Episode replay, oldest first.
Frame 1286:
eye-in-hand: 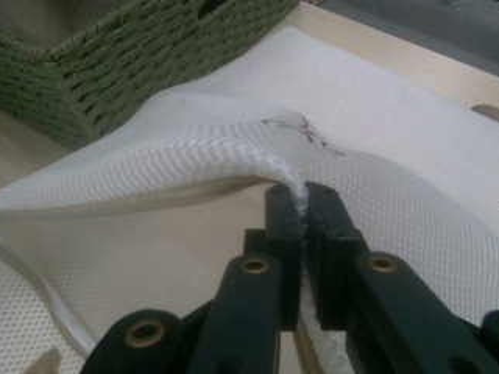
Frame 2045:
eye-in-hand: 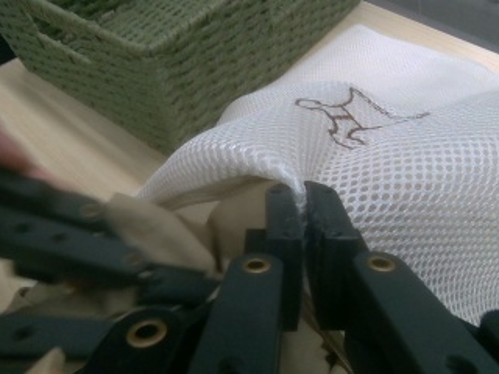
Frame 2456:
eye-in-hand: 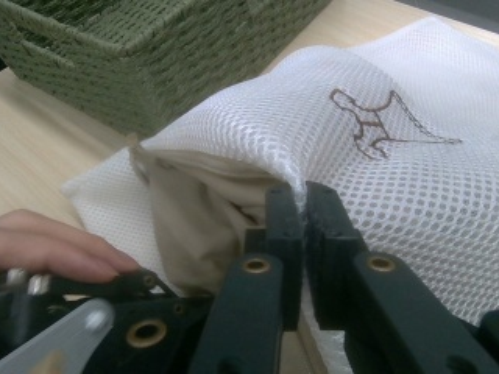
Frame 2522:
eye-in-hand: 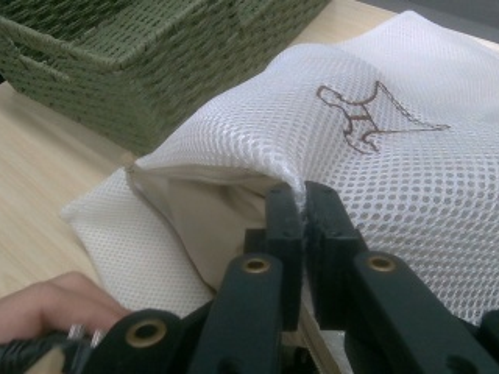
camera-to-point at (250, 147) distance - 0.13 m
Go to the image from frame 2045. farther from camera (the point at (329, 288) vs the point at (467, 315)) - The point at (467, 315)
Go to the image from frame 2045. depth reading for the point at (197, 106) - 0.29 m
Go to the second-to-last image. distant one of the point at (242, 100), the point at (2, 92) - The point at (2, 92)
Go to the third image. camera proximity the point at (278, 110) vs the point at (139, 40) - The point at (278, 110)
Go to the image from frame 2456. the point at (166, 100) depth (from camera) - 0.28 m
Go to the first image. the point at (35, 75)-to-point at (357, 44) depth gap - 0.17 m
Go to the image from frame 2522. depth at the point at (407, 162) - 0.15 m
